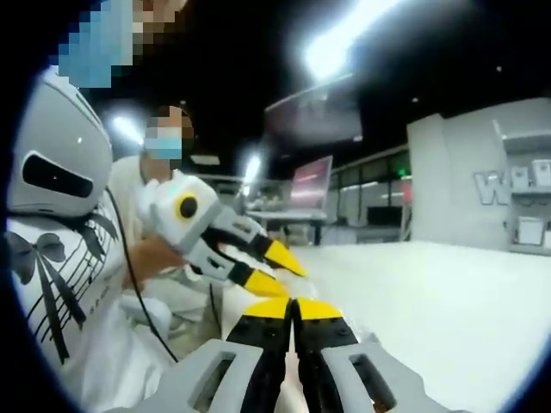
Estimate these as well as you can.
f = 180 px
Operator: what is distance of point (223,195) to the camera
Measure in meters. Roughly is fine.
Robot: Somewhere near 4.4 m.
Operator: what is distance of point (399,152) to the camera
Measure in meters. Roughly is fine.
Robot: Somewhere near 3.1 m.
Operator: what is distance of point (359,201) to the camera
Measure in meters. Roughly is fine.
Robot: Somewhere near 4.1 m.
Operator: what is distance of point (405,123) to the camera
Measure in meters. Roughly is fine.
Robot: Somewhere near 2.5 m.
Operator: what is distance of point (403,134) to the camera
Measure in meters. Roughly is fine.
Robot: Somewhere near 2.9 m.
